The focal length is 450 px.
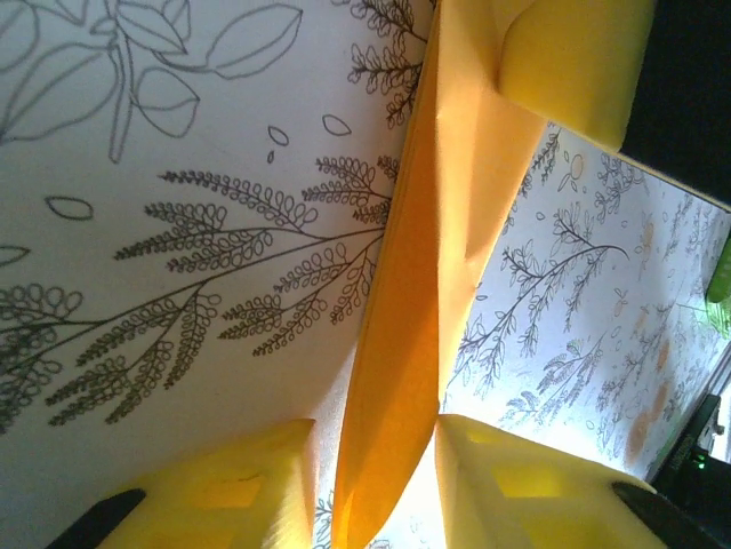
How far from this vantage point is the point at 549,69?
0.269 ft

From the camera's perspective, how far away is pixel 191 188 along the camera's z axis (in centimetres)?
7.1

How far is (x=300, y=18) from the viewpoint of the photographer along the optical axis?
78 millimetres

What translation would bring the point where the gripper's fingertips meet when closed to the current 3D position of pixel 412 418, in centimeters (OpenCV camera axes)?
(0.8, -0.2, 0.8)

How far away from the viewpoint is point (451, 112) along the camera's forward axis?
100mm

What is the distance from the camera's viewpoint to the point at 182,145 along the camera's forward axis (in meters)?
0.069

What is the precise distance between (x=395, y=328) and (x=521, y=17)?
0.226 feet

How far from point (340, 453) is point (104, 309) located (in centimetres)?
6.1

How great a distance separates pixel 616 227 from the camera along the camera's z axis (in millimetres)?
191

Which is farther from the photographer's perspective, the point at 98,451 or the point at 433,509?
the point at 433,509

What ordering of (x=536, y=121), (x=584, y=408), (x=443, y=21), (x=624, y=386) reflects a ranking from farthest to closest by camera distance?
1. (x=624, y=386)
2. (x=584, y=408)
3. (x=536, y=121)
4. (x=443, y=21)

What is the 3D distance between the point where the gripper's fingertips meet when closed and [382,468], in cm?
1.3

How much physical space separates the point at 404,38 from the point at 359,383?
0.248ft

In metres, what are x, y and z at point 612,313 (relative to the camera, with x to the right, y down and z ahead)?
(0.115, 0.018, 0.208)

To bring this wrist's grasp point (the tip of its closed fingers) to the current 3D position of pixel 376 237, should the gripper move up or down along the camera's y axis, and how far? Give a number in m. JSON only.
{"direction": "up", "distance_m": 0.043}

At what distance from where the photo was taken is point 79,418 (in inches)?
2.60

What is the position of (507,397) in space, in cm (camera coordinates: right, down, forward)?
(4.8, 4.3, 15.5)

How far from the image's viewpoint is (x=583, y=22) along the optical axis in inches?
2.89

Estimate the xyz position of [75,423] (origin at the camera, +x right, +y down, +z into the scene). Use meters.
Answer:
(-0.044, 0.022, 0.066)

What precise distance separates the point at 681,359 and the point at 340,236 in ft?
1.093

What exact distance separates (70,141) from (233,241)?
0.027 metres

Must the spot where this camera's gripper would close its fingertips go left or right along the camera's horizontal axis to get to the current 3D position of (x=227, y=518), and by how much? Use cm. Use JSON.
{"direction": "left", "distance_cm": 2.1}

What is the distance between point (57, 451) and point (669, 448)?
422 mm

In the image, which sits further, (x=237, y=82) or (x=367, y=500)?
(x=367, y=500)

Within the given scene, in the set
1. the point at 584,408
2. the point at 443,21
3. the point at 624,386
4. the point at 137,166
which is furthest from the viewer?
the point at 624,386

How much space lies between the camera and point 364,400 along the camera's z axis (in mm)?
100

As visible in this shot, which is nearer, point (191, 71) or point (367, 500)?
point (191, 71)
